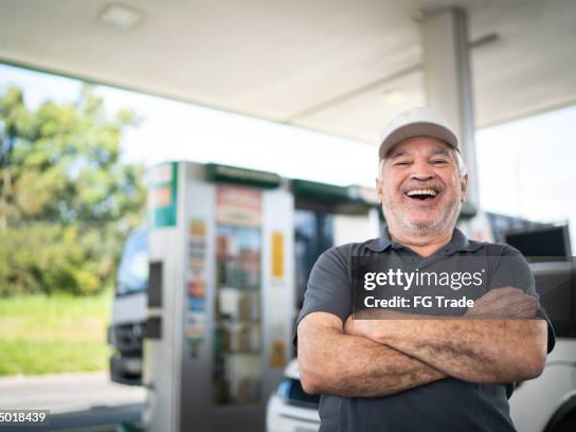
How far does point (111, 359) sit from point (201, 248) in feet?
11.5

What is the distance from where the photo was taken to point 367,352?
1.49 m

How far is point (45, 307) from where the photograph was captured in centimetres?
1392

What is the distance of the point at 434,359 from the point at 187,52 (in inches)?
244

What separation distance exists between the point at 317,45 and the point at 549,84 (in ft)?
8.92

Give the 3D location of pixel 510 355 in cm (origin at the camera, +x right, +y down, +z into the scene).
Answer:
(56, 35, 147)

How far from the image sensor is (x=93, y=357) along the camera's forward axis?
51.4ft

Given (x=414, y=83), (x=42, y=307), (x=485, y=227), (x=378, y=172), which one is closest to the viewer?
(x=378, y=172)

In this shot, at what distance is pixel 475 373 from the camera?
1.47m

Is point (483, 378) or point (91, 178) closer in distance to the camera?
point (483, 378)

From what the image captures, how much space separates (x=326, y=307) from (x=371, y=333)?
0.50 ft

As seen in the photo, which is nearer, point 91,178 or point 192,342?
point 192,342

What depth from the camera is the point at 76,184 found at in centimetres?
1584

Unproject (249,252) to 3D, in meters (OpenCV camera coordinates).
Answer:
(-0.39, 0.37, 5.99)

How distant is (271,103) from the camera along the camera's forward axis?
8.58 m

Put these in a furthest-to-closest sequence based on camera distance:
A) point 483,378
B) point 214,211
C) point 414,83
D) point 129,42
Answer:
1. point 414,83
2. point 129,42
3. point 214,211
4. point 483,378

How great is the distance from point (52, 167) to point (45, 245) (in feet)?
6.69

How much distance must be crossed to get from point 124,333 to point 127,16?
4.13m

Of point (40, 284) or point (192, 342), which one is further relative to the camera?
point (40, 284)

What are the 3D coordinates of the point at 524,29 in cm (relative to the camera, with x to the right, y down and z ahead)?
(255, -201, 635)

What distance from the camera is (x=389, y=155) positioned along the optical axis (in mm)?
1808

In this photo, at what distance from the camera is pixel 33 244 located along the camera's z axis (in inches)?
565

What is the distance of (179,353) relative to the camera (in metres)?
5.31
